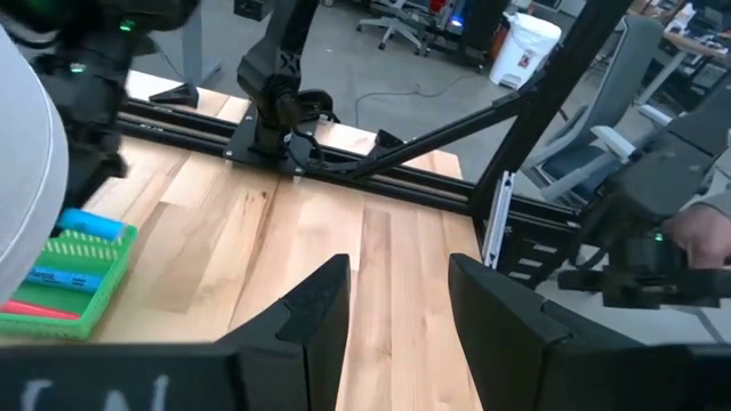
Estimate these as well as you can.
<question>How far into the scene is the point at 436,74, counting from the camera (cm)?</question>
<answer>about 342.6cm</answer>
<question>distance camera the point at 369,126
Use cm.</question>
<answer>about 243.9cm</answer>
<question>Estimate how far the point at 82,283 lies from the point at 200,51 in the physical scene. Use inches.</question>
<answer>about 80.2in</answer>
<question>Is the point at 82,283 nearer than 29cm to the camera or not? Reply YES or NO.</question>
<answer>NO</answer>
